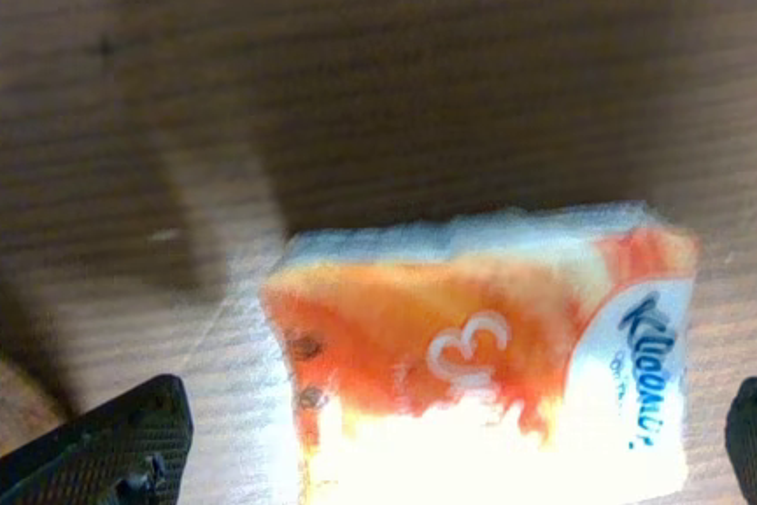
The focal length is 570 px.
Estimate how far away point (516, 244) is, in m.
0.088
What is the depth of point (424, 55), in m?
0.106
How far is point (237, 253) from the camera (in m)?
0.111
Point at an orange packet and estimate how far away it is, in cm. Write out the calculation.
Location: (479, 330)
Endpoints: (295, 385), (683, 354)
Size in pixels = √((683 − 295)² + (385 − 354)²) = 389 px
Physical size ≈ 6.1 cm
Distance from the camera = focal length × physical size / size in pixels = 570 × 6.1 / 389 = 8.9 cm
